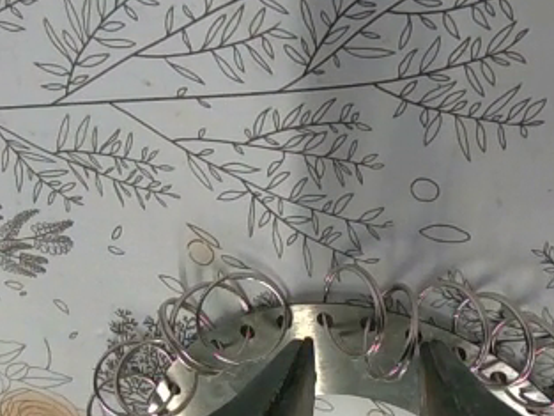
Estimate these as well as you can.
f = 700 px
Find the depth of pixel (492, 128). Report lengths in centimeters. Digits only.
14.3
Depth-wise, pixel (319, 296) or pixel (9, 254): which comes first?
pixel (319, 296)
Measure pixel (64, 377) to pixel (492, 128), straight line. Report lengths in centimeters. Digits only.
15.2
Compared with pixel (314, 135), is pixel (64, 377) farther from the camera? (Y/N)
Y
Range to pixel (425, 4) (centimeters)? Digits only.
14.0
